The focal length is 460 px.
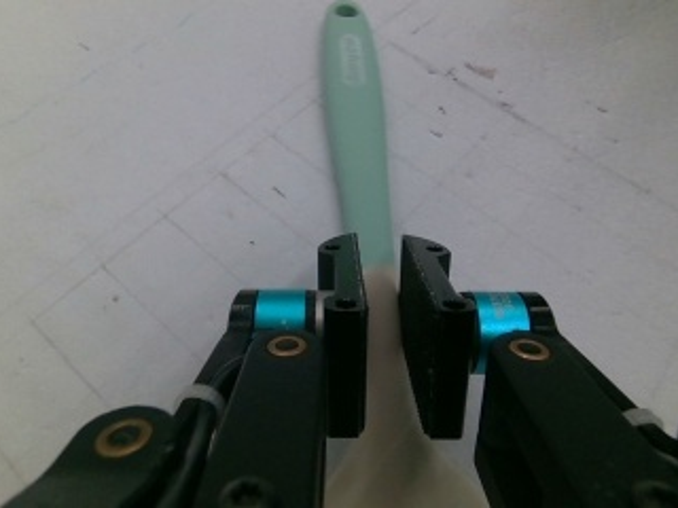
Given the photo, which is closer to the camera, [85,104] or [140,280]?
[140,280]

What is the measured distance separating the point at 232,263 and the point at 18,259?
5.3 centimetres

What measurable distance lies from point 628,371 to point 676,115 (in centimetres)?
10.3

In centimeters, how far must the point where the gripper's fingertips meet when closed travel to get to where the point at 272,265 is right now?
2.7

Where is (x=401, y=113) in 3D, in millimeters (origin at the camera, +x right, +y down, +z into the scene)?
(20, -46, 149)

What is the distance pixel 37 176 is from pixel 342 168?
85mm

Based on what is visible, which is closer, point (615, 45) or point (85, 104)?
point (85, 104)

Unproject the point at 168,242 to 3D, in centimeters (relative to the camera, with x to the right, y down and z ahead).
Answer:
(-4.4, -0.3, 11.9)

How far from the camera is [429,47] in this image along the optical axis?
167 millimetres

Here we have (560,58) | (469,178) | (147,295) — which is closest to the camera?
(147,295)

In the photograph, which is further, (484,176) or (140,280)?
(484,176)

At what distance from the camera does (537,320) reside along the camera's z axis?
76mm

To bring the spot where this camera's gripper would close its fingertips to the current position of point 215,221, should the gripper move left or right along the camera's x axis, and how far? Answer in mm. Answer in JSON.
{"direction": "left", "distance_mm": 42}

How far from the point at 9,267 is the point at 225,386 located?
8.0 cm

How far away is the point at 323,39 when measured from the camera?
16.3cm

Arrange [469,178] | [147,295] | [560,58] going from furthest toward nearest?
[560,58], [469,178], [147,295]

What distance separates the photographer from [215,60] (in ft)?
0.51

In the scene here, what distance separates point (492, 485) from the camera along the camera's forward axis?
0.225ft

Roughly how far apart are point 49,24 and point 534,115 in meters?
0.17

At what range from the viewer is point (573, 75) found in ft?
0.55

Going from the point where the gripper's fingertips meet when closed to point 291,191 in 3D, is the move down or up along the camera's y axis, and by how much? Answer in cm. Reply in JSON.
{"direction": "up", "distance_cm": 2.5}

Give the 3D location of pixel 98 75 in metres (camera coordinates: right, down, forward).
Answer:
(-0.078, -0.058, 0.147)

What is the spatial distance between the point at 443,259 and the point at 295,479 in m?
0.06

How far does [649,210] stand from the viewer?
137 millimetres

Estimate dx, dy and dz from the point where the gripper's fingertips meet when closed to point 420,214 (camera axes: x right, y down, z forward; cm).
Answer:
(1.4, -1.9, 1.6)

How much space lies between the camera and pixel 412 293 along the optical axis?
0.09 m

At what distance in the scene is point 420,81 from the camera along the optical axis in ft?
0.52
